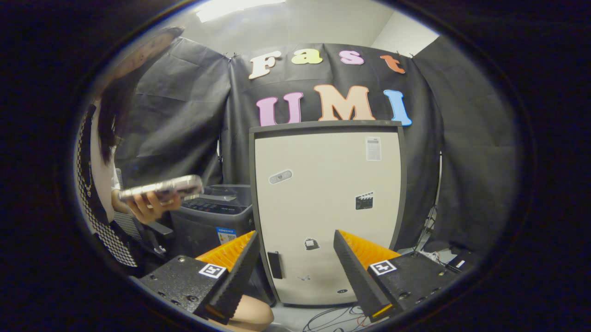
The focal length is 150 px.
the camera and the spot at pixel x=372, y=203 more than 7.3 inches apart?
Yep
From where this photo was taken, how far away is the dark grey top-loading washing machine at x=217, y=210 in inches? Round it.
Somewhere near 14 inches.
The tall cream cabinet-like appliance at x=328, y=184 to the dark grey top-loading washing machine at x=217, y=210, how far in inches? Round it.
It's about 11 inches.
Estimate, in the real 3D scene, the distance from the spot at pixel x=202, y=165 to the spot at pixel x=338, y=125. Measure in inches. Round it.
Roughly 32 inches.
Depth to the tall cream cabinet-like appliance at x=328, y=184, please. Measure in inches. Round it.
The camera is 12 inches from the tall cream cabinet-like appliance at x=328, y=184.
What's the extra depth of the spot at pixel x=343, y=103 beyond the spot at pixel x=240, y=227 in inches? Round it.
The spot at pixel x=343, y=103 sits 16 inches further back.
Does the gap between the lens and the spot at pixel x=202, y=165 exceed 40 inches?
Nope
